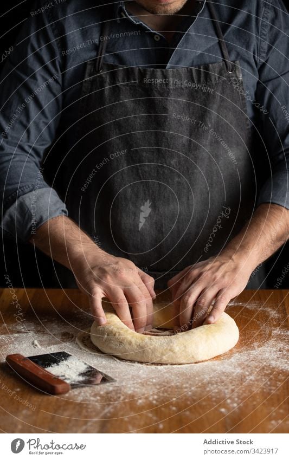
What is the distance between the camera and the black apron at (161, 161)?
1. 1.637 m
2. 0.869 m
1.
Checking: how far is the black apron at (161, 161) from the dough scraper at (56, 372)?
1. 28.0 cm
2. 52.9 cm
2.
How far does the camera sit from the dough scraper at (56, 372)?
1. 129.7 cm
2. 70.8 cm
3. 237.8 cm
1.
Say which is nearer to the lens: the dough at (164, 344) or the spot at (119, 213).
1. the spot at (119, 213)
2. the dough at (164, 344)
2.
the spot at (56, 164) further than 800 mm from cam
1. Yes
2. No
1.
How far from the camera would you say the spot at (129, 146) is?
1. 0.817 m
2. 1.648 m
2.
